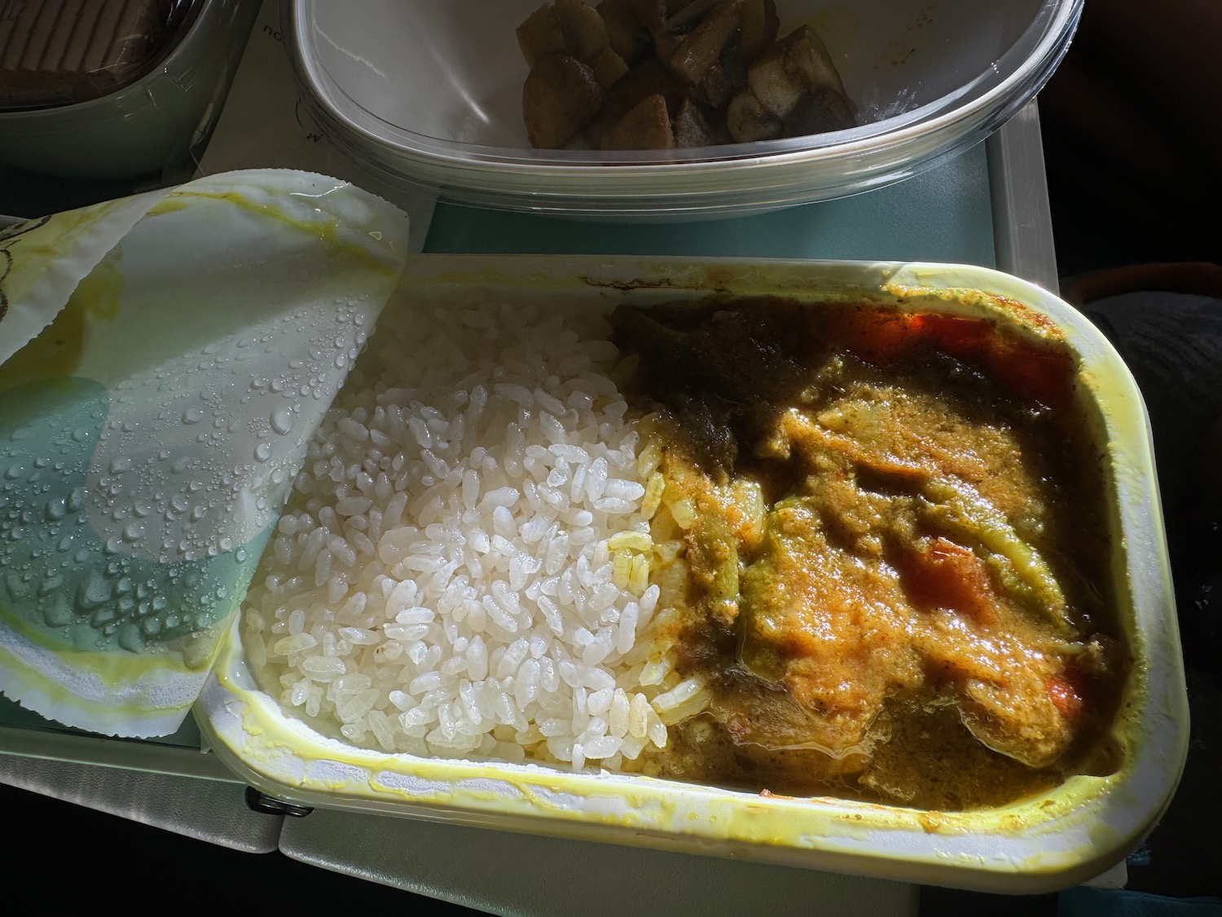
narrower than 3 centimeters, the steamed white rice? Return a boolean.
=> false
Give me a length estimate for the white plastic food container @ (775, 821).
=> 14.6 centimeters
